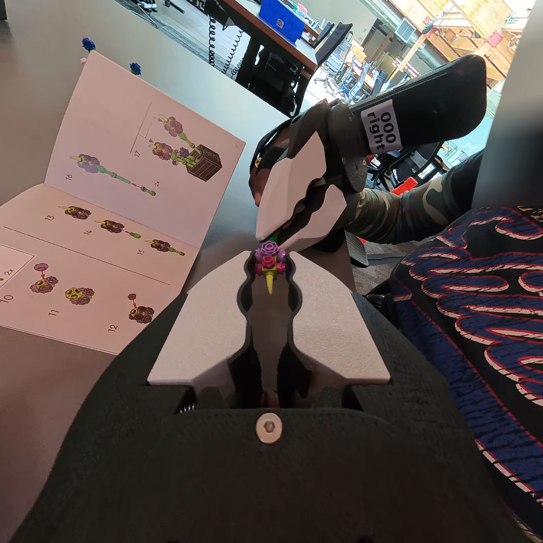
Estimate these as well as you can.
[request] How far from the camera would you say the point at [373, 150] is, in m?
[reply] 0.209 metres
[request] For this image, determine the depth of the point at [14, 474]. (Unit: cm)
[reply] 9.3 centimetres
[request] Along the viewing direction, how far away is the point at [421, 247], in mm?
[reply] 298 millimetres
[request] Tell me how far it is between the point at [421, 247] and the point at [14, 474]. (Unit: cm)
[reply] 38.2 centimetres
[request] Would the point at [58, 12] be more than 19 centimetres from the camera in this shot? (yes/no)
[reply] yes
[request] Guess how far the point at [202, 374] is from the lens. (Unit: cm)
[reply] 6.4 centimetres
